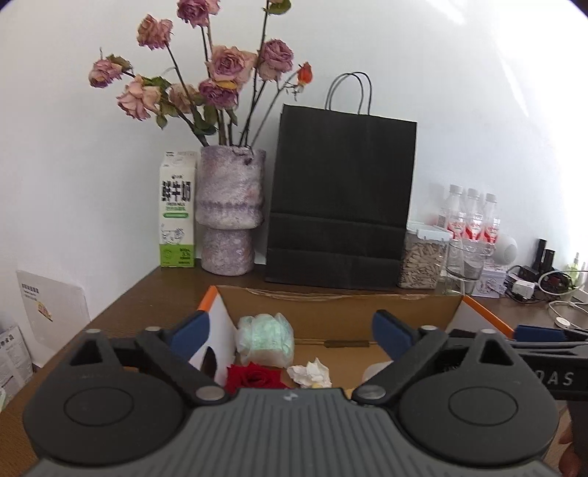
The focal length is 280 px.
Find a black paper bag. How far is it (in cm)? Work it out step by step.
Pixel: (340, 198)
Edges: (271, 192), (409, 207)
Span in the image = √((409 − 271)² + (207 − 192)²) = 139 px
True span ≈ 25.0 cm
Depth = focal length × true span / span in the image = 280 × 25.0 / 139 = 50.4 cm
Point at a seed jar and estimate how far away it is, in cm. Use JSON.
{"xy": [423, 259], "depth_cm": 50.0}
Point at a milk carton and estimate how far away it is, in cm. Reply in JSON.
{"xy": [177, 209], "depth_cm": 49.6}
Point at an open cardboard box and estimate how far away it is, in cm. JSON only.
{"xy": [338, 308], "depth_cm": 31.0}
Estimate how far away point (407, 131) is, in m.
0.433
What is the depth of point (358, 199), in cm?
47.4
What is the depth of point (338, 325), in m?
0.317
